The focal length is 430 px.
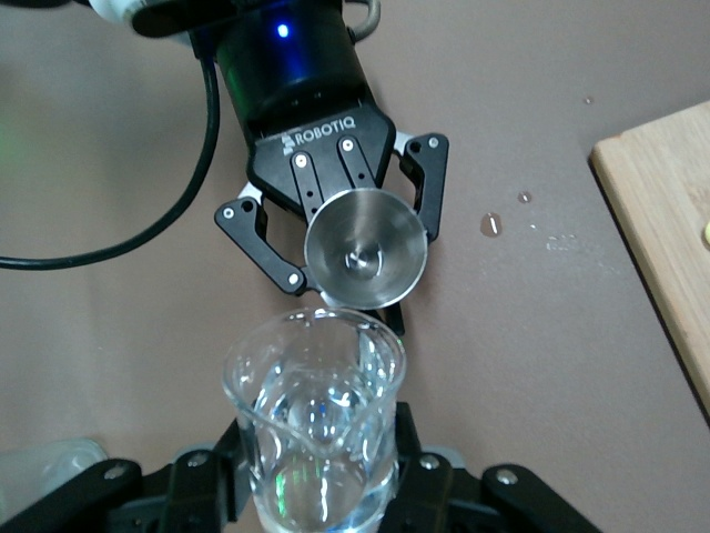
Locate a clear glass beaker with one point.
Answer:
[316,428]

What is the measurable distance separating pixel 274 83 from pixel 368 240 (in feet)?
0.260

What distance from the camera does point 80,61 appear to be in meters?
0.440

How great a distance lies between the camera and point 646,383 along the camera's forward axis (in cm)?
25.5

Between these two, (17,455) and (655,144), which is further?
(17,455)

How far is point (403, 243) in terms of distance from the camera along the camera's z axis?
164 millimetres

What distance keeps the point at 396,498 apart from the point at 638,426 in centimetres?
22.7

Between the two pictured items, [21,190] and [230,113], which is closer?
[230,113]

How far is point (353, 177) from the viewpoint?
0.190 meters

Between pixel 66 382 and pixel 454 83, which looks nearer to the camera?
pixel 454 83

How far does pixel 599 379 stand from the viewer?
0.860ft

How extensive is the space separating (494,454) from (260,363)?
0.197 metres

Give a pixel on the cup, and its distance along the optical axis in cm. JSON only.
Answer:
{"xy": [366, 248], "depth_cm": 17.1}

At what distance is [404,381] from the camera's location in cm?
29.2

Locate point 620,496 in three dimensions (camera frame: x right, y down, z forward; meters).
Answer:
(0.153, 0.133, 0.247)

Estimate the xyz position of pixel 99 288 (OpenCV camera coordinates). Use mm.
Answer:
(-228, 17, 376)

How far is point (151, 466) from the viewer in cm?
32.8

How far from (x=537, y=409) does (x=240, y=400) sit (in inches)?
8.27

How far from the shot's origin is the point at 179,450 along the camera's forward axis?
32.5 centimetres
